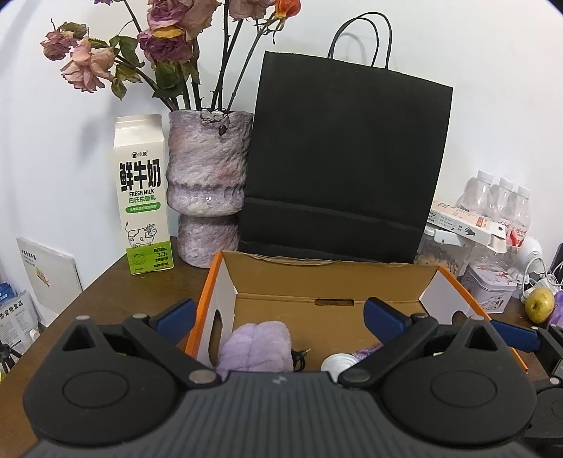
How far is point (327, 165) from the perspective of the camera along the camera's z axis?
321 mm

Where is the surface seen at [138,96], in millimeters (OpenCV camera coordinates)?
(-279, -273, 410)

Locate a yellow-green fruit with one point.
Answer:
(538, 305)

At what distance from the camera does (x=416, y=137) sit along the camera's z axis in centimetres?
28.3

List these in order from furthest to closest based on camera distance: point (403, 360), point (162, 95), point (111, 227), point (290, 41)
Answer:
point (111, 227) > point (290, 41) > point (162, 95) > point (403, 360)

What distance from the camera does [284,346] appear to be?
0.650 ft

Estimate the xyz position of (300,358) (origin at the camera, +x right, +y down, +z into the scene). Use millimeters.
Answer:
(20, 122, 240)

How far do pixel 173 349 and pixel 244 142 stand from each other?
1.011ft

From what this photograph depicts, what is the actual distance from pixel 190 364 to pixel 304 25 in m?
0.471

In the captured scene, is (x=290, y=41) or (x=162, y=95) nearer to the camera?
(x=162, y=95)

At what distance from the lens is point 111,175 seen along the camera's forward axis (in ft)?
1.592

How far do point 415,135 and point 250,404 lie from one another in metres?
0.334

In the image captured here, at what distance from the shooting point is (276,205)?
348 mm

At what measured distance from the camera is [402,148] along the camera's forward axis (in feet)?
0.961

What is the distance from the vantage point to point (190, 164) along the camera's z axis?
1.063ft

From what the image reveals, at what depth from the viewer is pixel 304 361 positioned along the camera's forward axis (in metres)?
0.251

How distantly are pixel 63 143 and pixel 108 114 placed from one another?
189 mm

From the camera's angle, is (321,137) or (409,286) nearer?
(321,137)
